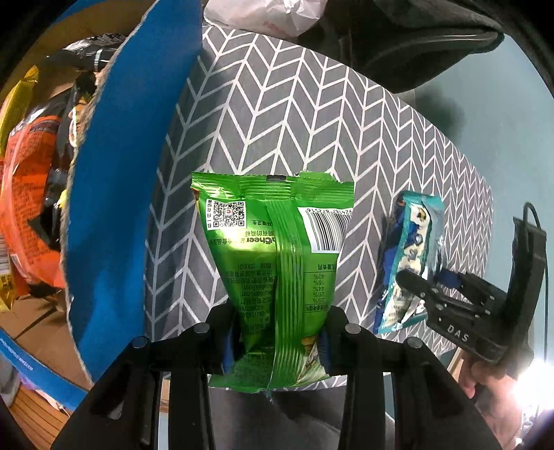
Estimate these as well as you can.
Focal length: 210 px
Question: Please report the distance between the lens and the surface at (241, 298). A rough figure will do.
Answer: 8 cm

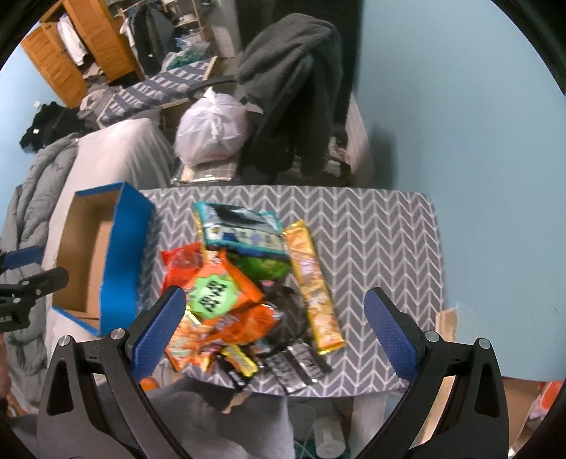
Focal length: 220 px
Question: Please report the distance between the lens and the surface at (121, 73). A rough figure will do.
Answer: 137 cm

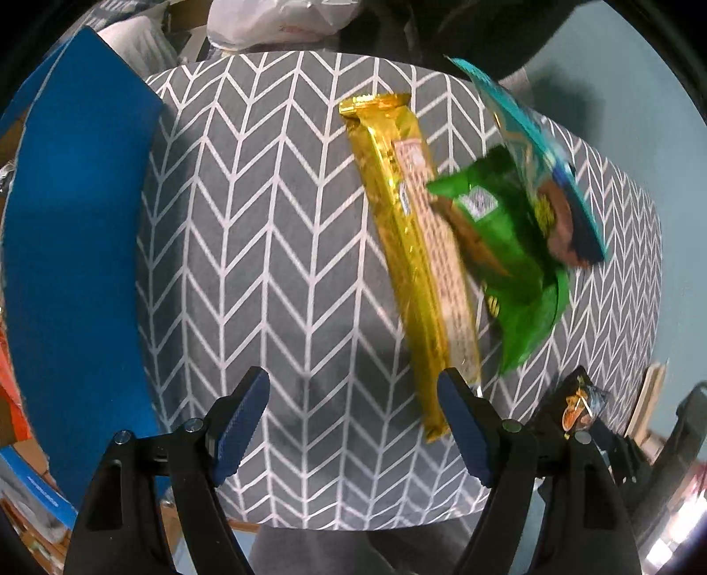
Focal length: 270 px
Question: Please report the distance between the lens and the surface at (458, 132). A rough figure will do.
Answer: 17 cm

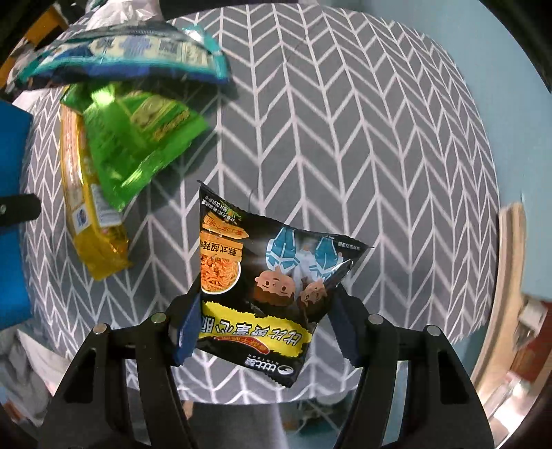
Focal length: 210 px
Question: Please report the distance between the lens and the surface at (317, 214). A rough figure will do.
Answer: 14 cm

